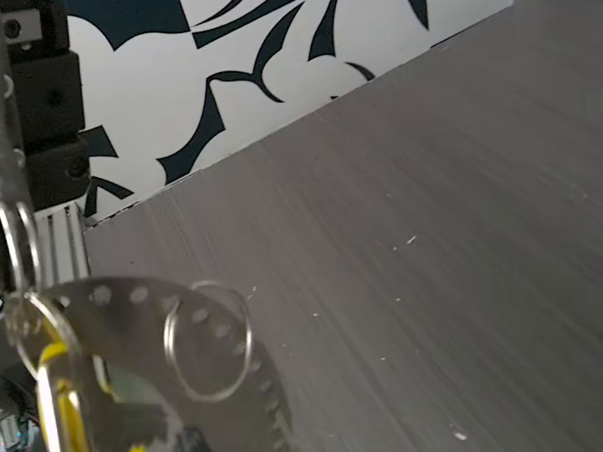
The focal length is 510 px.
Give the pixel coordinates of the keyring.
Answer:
[19, 224]

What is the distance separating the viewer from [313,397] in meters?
0.481

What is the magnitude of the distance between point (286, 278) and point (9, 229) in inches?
19.23

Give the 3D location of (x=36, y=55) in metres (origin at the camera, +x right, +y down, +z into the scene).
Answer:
(-0.087, -0.053, 0.149)

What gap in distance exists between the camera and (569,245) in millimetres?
542

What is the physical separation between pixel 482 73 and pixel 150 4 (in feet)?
1.372

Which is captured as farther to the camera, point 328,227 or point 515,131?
point 515,131

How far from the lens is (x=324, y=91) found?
0.820 metres

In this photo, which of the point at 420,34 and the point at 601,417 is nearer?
the point at 601,417

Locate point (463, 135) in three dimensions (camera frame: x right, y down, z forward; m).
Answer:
(0.167, -0.099, 0.654)

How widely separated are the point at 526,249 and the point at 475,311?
76mm

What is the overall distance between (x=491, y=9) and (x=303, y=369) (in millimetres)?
630

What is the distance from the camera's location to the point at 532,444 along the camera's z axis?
0.443m

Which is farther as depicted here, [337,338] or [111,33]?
[111,33]

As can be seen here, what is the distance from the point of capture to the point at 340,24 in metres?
0.764

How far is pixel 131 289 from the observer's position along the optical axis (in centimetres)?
10.0

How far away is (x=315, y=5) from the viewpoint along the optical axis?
72.9 cm

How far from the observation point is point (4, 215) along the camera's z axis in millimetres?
79
